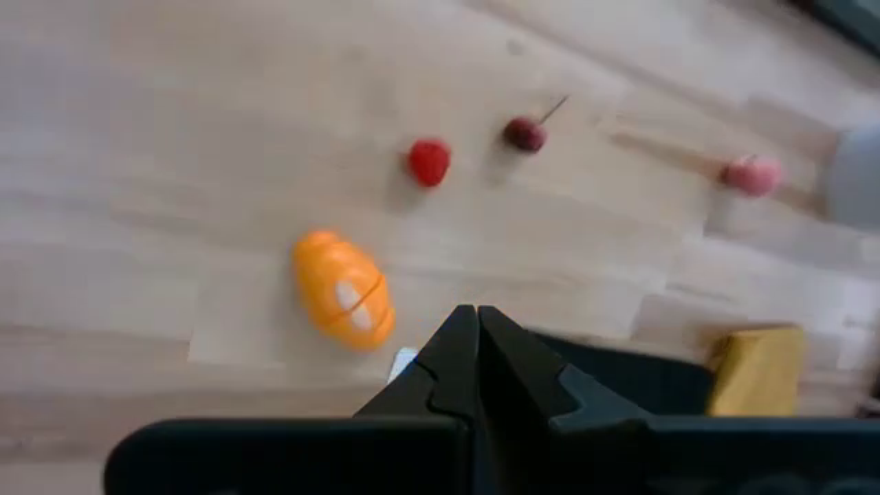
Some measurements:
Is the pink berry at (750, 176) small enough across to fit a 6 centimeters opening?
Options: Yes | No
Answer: Yes
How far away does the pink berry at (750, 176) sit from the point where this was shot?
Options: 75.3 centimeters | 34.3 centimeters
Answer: 34.3 centimeters
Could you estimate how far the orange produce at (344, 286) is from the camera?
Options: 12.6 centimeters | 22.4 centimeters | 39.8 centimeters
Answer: 22.4 centimeters
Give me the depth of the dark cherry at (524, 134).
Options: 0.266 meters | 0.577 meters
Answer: 0.266 meters
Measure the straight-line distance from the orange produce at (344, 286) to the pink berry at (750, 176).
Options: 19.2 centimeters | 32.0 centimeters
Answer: 32.0 centimeters
